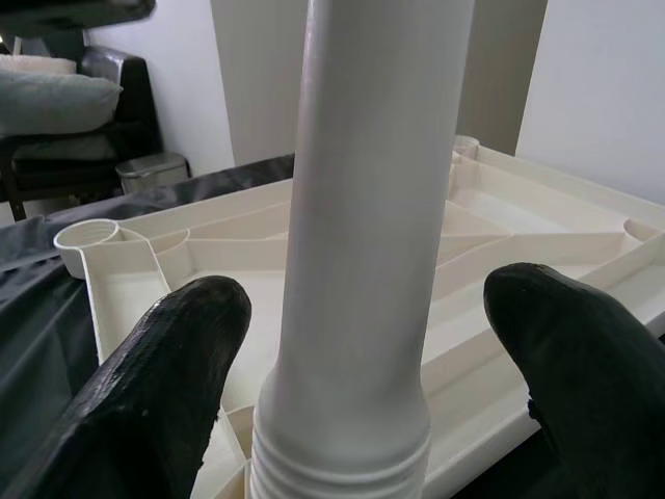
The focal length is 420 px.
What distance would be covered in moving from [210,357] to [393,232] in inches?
1.73

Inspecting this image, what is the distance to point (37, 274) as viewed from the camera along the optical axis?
401 millimetres

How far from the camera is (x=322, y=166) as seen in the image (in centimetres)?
8.6

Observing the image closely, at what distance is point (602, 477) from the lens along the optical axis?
0.067m

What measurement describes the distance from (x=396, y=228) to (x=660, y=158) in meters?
0.432

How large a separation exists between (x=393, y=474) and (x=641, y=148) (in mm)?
448

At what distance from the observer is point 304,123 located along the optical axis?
88 millimetres

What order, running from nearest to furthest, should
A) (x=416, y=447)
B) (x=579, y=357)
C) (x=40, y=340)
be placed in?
(x=579, y=357) → (x=416, y=447) → (x=40, y=340)

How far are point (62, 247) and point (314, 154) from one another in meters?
0.373

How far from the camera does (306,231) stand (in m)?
0.093

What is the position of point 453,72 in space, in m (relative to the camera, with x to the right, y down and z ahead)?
(0.025, -0.036, 0.087)

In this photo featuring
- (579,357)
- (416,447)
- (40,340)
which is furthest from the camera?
(40,340)

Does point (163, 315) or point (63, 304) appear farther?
point (63, 304)

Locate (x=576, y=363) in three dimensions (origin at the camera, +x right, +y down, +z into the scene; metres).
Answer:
(0.041, 0.020, 0.070)

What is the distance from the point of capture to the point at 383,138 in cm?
8.2

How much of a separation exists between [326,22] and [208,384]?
0.072 metres

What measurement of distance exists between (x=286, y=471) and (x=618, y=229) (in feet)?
1.384

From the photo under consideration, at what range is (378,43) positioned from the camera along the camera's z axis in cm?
7.8

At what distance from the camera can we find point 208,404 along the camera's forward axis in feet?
0.250

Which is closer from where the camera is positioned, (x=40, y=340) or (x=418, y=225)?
(x=418, y=225)

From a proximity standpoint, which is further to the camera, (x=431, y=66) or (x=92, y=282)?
(x=92, y=282)

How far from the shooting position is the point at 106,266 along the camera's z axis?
374 mm

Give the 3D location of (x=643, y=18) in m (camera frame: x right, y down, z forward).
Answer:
(0.295, -0.213, 0.395)
